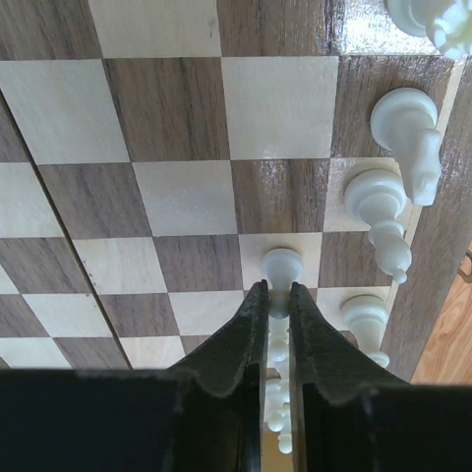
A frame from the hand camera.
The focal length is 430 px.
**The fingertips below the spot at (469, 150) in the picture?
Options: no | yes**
yes

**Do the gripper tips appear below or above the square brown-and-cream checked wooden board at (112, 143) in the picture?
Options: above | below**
below

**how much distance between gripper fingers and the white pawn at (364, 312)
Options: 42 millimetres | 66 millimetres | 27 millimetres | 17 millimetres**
42 millimetres

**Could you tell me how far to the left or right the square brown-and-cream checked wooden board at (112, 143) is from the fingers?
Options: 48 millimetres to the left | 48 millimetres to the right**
48 millimetres to the left

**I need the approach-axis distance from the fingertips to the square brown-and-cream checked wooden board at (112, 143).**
18 millimetres

